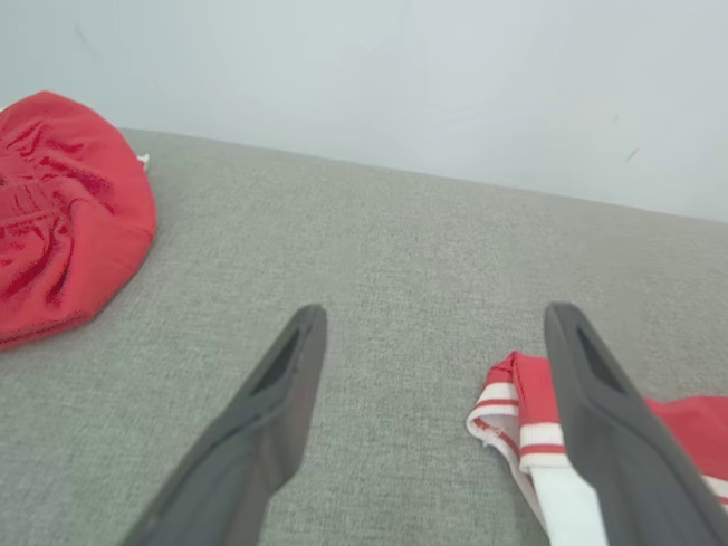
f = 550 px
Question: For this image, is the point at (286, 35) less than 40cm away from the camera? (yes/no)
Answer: No

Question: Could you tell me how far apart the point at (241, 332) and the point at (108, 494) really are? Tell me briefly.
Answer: Around 8.8cm, point to point.

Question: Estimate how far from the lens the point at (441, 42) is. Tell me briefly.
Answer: 55.8cm from the camera.

